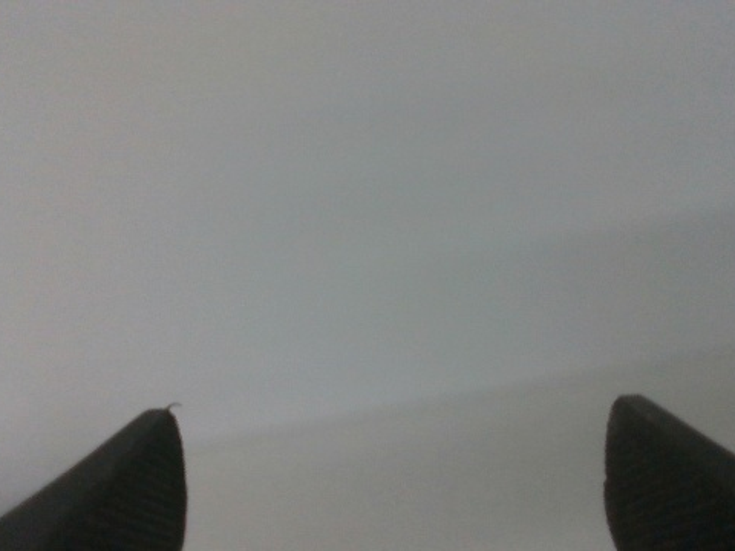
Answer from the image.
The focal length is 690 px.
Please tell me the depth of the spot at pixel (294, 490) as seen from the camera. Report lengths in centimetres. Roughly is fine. Roughly 67 centimetres.
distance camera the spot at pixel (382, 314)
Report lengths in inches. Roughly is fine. It's roughly 27 inches from the lens.
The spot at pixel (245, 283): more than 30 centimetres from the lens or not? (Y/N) Y
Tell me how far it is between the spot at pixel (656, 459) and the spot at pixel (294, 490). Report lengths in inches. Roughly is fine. Looks like 24 inches.
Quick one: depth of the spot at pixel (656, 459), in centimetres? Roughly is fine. Around 10 centimetres.
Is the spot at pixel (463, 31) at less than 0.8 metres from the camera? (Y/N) Y
